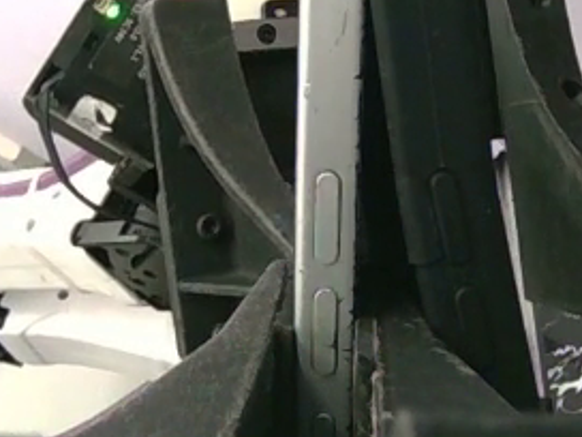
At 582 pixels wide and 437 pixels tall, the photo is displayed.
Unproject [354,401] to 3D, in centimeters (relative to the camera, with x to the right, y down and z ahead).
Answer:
(0.6, 1.7, 8.8)

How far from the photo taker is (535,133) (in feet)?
0.85

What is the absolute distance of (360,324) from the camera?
0.372ft

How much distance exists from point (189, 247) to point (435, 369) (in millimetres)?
157

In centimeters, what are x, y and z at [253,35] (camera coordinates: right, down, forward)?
(-1.0, -5.2, 26.5)

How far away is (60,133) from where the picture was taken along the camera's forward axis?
0.34m

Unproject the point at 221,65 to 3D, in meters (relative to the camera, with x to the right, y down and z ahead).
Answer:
(-0.017, -0.040, 0.240)

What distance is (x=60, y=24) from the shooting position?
29.37 inches

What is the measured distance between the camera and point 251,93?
26.2 cm

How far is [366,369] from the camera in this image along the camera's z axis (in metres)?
0.10

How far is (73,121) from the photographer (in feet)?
1.07

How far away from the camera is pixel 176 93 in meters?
0.23

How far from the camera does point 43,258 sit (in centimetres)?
45.6

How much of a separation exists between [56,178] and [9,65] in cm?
35.1
